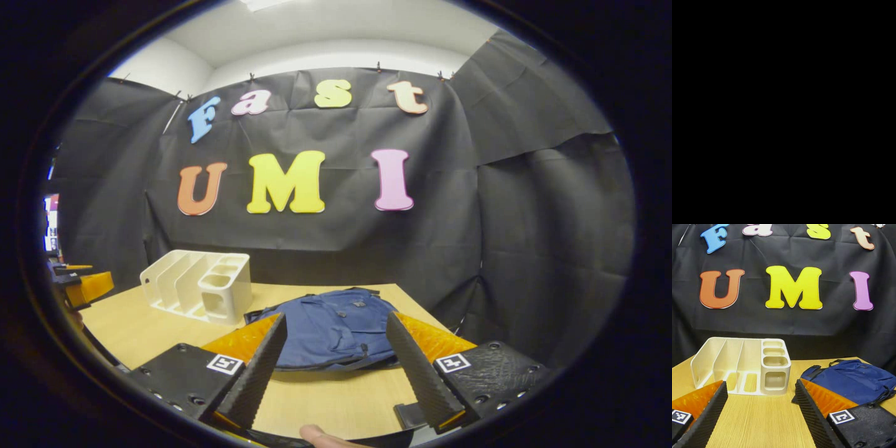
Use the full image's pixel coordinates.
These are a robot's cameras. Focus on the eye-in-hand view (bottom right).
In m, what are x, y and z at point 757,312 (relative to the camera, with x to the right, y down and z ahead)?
(-0.145, -0.151, 0.751)

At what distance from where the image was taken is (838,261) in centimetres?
71.4

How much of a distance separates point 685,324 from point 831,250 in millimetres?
1096

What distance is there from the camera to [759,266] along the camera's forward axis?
0.708 metres

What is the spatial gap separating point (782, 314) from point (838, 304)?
0.340 m

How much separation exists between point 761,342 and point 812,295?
0.435 meters

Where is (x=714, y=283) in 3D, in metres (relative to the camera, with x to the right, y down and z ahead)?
(-0.404, -0.350, 0.686)

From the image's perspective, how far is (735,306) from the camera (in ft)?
2.397

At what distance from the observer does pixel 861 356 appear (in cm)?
77.1

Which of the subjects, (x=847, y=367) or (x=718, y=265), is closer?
(x=847, y=367)

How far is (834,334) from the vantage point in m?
0.781

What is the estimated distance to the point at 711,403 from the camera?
8.6 cm

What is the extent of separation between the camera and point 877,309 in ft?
2.288

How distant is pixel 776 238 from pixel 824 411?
0.981 meters

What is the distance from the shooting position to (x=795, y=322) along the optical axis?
76.4 centimetres

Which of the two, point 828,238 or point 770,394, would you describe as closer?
point 770,394

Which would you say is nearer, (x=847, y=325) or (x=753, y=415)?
(x=753, y=415)
